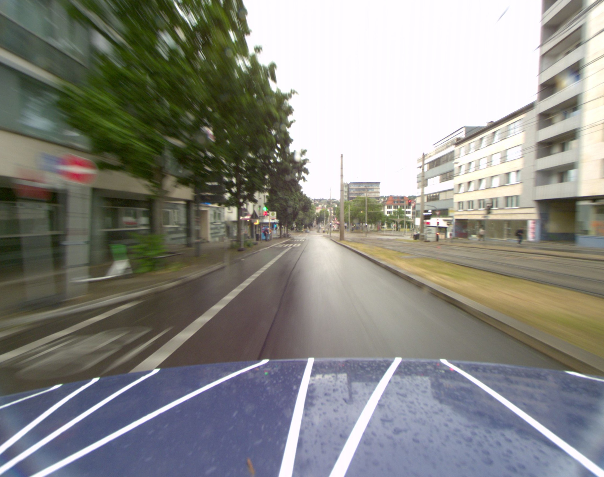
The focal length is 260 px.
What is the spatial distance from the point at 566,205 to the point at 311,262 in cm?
2865

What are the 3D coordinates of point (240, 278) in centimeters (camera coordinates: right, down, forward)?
(-211, 137, 902)

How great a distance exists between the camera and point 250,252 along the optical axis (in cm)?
1700

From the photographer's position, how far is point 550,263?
403 inches

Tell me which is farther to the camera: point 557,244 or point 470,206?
point 470,206

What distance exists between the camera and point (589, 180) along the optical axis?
19.3m

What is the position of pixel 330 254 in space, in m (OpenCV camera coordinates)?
(1.77, 0.93, 15.69)

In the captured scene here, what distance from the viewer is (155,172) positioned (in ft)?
29.6

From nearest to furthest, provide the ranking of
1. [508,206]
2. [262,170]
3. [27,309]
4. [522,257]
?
[27,309] → [522,257] → [262,170] → [508,206]

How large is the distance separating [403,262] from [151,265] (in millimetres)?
9396

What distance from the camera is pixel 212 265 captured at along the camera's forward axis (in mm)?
11372

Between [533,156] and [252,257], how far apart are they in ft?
98.4

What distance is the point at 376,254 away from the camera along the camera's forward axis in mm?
13589

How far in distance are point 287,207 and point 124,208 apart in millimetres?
27034

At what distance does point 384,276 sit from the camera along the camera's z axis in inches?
326

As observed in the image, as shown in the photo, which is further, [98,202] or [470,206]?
[470,206]

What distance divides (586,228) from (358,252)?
2118 centimetres

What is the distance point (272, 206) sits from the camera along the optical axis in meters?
41.6

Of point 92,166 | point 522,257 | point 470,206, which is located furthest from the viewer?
point 470,206

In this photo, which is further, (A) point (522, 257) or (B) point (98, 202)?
(A) point (522, 257)

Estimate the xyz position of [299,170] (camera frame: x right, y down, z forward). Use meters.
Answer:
(-0.14, -4.78, 18.06)

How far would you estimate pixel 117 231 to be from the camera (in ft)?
47.8

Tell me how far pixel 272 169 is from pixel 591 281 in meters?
17.1
